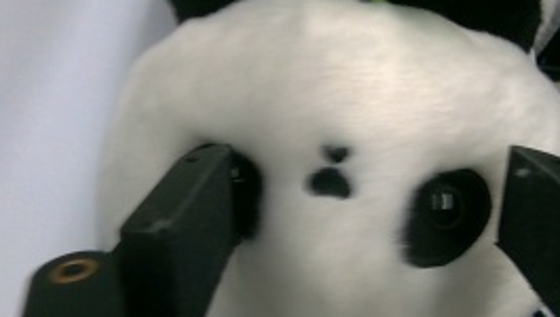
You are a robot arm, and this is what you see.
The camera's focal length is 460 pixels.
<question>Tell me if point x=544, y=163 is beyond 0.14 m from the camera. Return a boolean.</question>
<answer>False</answer>
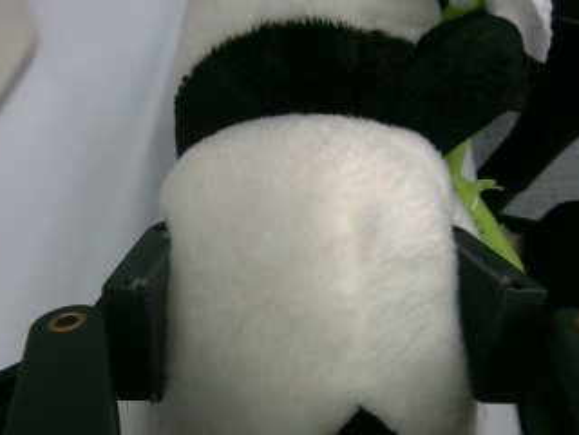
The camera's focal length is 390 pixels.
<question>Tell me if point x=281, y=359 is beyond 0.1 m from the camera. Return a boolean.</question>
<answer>False</answer>
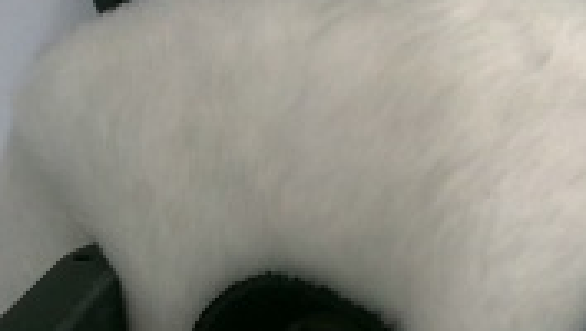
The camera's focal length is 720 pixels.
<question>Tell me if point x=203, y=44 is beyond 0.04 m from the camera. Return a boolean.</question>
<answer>True</answer>
